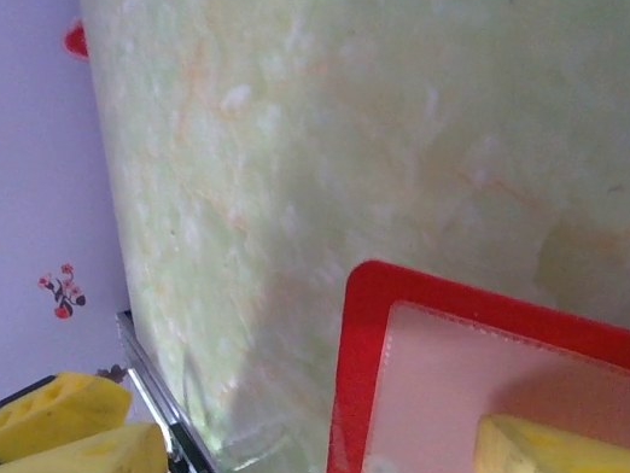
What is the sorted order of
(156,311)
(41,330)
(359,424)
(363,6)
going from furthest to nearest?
(41,330), (156,311), (363,6), (359,424)

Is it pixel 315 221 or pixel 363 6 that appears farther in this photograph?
pixel 315 221

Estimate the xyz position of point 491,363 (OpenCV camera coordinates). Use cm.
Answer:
(3.3, 2.4, 8.8)

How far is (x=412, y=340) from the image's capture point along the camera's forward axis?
0.10 m

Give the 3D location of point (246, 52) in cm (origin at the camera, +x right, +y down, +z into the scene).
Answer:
(-2.7, -7.3, 19.0)

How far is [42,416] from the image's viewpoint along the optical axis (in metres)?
0.17

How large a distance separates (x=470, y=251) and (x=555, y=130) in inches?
1.38

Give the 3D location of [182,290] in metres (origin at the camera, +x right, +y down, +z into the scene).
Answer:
(-0.094, 0.039, 0.333)

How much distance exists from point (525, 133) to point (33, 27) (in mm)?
531

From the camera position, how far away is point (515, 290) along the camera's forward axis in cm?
10.8

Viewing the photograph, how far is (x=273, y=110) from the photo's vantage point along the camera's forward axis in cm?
18.2

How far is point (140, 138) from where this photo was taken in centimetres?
34.2

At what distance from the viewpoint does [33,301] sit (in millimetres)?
541

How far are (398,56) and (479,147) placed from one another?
3.5 centimetres

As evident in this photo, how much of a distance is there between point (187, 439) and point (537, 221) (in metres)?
0.39

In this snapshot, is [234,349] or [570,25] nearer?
[570,25]

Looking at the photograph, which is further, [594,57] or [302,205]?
[302,205]

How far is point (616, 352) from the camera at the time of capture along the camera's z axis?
75 millimetres

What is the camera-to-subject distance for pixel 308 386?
20.2cm

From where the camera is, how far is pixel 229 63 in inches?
8.06

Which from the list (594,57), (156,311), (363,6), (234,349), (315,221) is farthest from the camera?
(156,311)

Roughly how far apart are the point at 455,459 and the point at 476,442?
0.01 meters

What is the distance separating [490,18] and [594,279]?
0.192 ft
